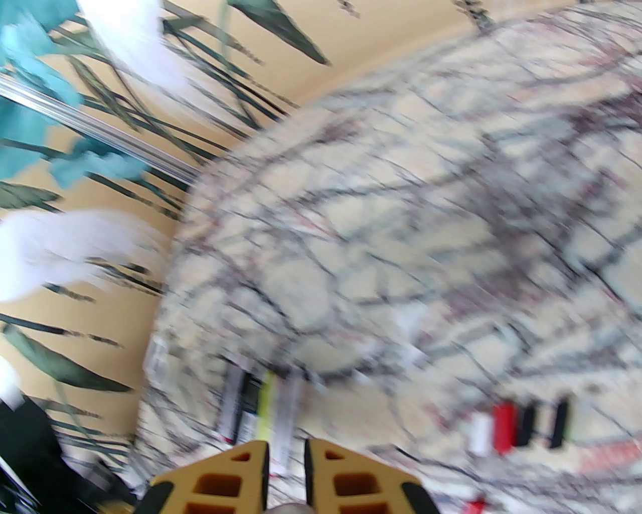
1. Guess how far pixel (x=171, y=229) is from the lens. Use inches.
33.3
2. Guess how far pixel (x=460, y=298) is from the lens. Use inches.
10.2
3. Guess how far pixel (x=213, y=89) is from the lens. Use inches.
22.7
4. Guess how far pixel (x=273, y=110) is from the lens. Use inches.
24.2
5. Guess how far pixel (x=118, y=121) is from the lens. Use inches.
27.3
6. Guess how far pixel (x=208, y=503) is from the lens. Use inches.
2.1
